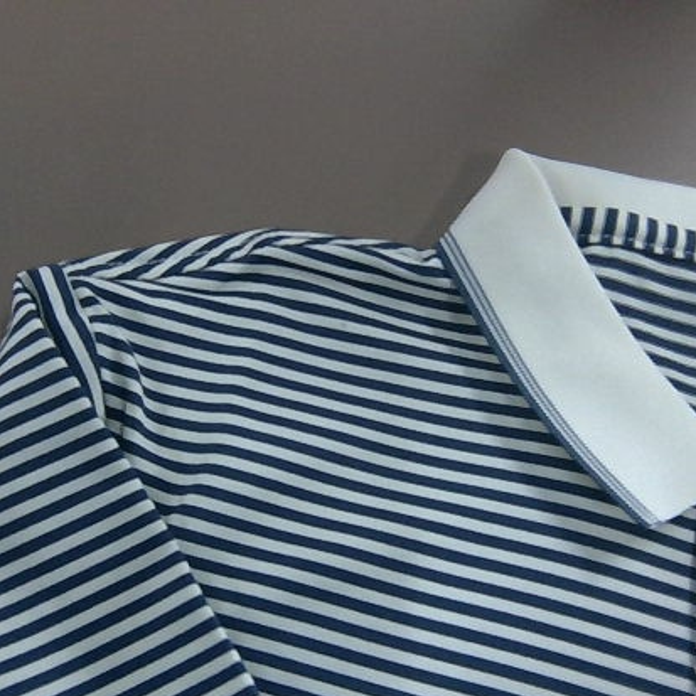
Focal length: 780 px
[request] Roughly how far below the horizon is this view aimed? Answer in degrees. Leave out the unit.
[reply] 64
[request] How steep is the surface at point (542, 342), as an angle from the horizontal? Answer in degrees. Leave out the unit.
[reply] 13
